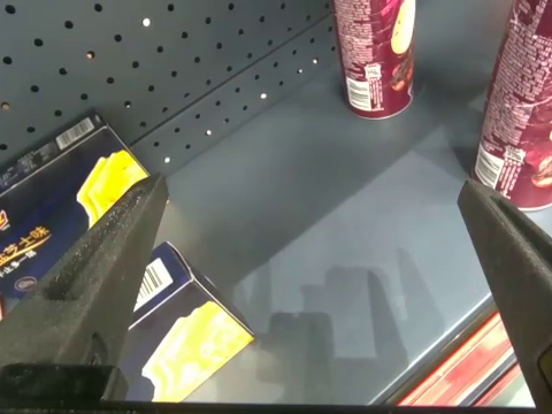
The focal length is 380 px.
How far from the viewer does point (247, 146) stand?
37.0cm

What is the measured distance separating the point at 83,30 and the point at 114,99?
0.172 feet

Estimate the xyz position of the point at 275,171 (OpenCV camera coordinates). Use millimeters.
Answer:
(-1, -32, 344)

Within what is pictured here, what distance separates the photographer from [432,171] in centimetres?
31.0

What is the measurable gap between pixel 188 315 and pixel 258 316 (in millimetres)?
91

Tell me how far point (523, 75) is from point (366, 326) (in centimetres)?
17.1

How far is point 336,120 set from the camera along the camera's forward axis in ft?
1.20

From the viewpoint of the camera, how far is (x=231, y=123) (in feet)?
1.24

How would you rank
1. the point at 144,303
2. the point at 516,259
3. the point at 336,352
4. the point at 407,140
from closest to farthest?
the point at 516,259 → the point at 144,303 → the point at 336,352 → the point at 407,140

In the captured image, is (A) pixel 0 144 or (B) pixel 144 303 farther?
(A) pixel 0 144

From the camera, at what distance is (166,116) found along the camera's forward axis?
330 millimetres

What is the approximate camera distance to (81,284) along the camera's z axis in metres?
0.08

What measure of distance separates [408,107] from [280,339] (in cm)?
24.9

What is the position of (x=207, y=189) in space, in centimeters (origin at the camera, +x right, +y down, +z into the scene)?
(-6.3, -1.6, 35.0)

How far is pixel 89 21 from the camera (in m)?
0.26

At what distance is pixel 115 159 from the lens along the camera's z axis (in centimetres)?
27.6

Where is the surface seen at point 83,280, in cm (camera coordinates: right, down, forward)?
(-3.9, 1.5, 7.7)

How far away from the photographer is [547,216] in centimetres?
26.6

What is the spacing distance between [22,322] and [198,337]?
14.3cm

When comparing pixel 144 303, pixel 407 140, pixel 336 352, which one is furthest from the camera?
pixel 407 140

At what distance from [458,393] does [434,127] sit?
0.22m

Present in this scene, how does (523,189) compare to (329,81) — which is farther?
(329,81)

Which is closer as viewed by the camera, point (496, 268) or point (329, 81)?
point (496, 268)
